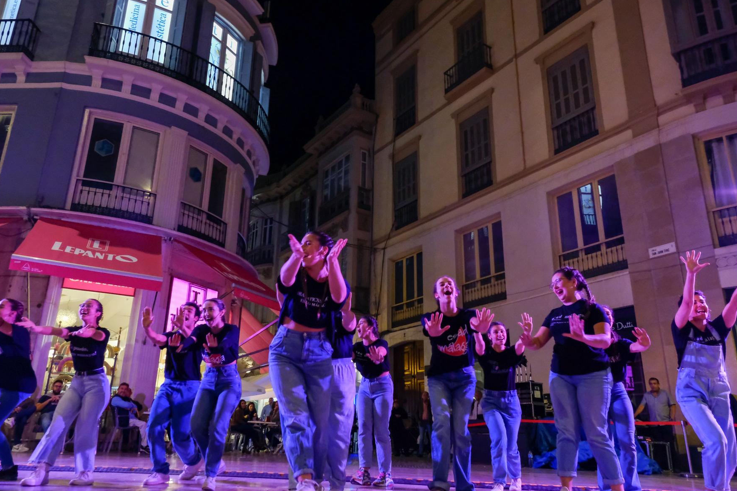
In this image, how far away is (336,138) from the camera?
24.4m

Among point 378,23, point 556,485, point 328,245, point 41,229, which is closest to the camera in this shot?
point 328,245

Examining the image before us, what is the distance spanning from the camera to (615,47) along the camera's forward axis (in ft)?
47.6

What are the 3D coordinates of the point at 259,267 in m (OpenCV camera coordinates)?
(-5.53, 1.10, 27.37)

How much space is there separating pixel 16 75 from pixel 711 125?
1685 cm

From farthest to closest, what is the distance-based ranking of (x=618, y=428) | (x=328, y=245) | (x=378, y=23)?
(x=378, y=23)
(x=618, y=428)
(x=328, y=245)

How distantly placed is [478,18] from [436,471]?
60.1ft

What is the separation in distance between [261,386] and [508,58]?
12799mm

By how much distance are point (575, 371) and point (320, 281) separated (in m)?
2.29

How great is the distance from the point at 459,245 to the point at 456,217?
95 cm

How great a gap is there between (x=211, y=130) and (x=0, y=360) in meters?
11.1

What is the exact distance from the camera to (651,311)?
1223 cm

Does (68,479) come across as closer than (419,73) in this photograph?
Yes

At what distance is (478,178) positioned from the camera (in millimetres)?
17935

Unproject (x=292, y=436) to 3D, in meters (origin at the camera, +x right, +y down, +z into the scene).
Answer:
(-0.53, 1.34, 3.79)

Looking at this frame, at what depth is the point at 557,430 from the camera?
15.2 ft

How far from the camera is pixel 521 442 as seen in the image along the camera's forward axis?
38.2 ft

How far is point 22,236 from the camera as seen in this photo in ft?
40.8

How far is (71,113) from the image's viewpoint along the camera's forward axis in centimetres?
1379

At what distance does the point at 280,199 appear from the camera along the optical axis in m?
29.2

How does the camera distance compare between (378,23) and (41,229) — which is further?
(378,23)

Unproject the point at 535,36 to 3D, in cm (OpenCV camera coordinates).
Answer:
(518, -650, 1697)

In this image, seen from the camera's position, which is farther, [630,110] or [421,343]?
[421,343]
